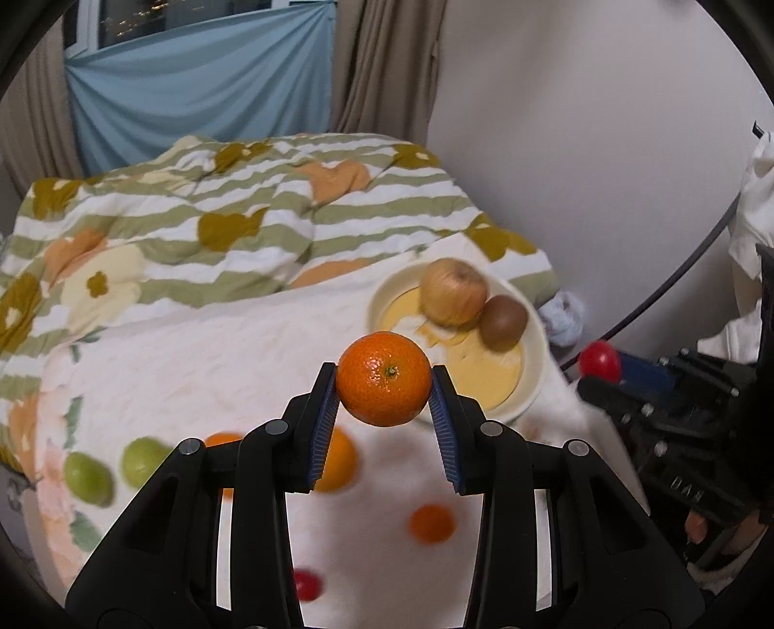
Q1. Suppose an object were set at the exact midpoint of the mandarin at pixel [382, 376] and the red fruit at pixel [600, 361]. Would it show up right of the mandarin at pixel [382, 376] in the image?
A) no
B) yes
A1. B

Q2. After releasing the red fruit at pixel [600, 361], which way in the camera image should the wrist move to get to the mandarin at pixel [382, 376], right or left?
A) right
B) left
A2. B

